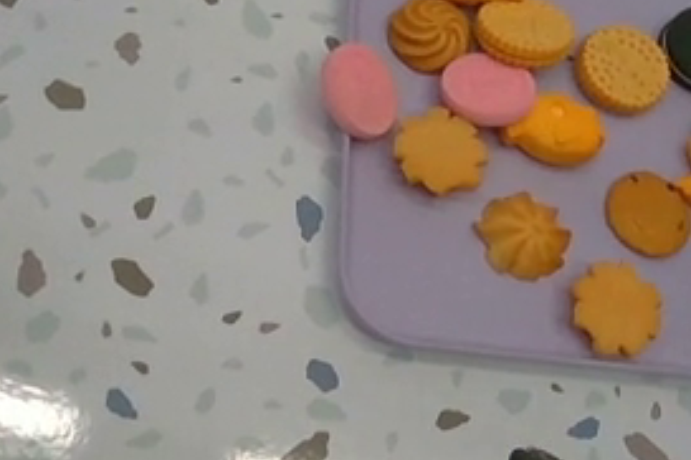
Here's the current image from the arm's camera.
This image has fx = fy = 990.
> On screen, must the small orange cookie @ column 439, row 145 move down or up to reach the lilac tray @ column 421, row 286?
Down
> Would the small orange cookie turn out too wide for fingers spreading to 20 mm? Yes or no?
Yes
